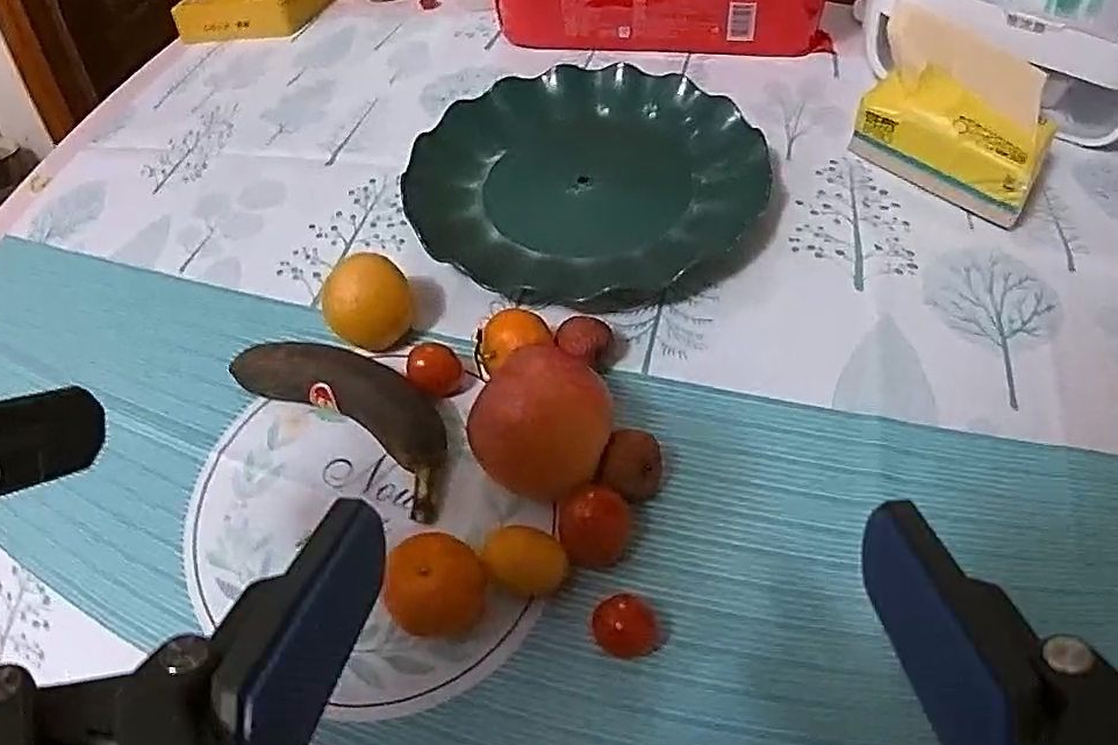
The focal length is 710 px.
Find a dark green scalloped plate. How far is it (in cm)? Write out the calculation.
Position in the image: (586, 194)
Endpoints: (400, 184), (774, 192)
Size in pixels = sqrt((774 - 400)^2 + (192 - 184)^2) = 374 px
True size: about 24.2 cm
Depth = focal length * true size / size in pixels = 710 * 24.2 / 374 = 45.9 cm
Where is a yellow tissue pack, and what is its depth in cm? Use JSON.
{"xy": [958, 136], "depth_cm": 43.3}
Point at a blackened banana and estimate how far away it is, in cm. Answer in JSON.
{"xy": [353, 398], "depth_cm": 33.9}
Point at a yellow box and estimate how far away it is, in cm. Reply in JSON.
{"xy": [253, 1], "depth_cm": 64.2}
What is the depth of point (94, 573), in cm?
29.0
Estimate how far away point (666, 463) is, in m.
0.34
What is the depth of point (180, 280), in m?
0.43
